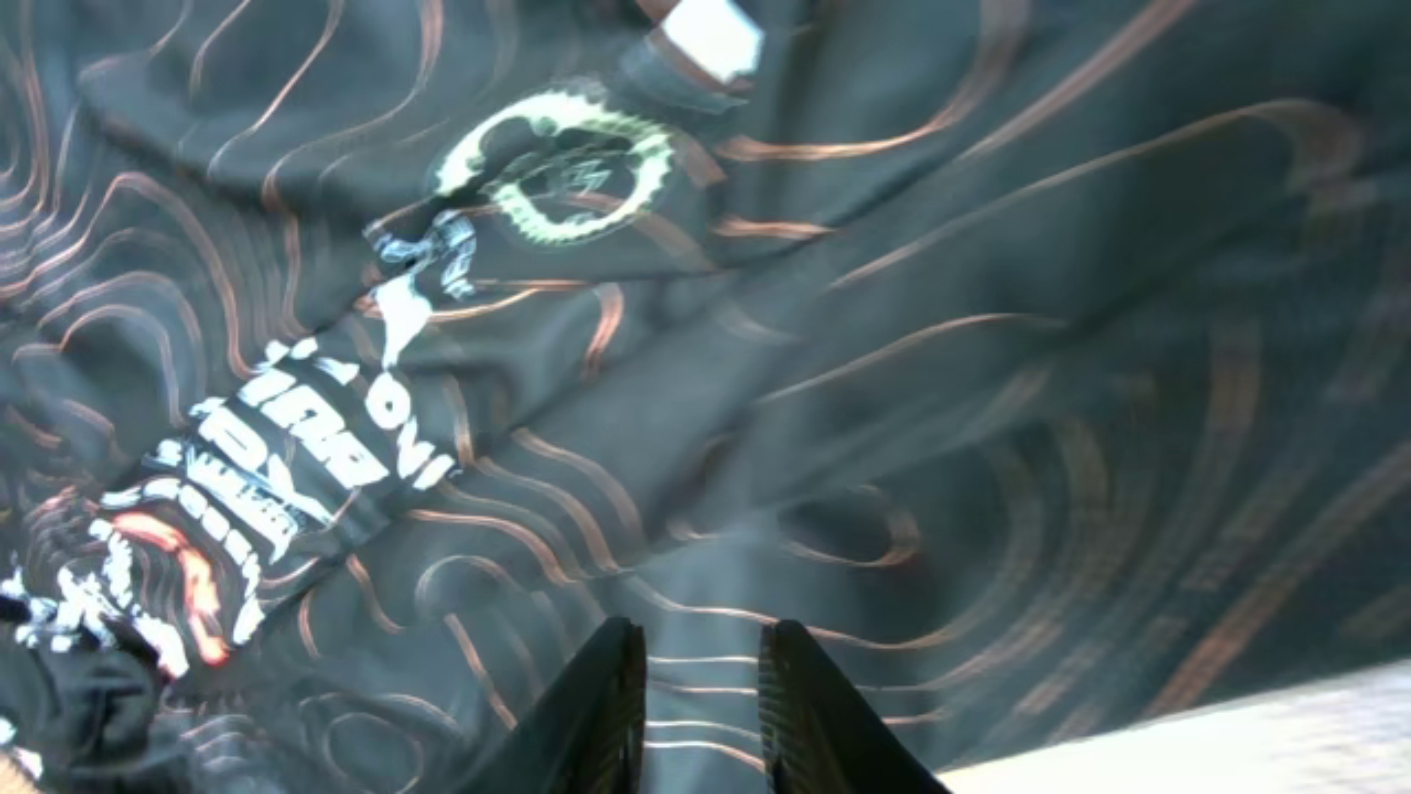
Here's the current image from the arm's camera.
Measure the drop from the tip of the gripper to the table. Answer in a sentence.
The tips are 52 mm up.
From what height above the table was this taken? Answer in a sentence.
The camera is at 119 mm.
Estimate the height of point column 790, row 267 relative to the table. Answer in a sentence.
Its height is 0 mm.
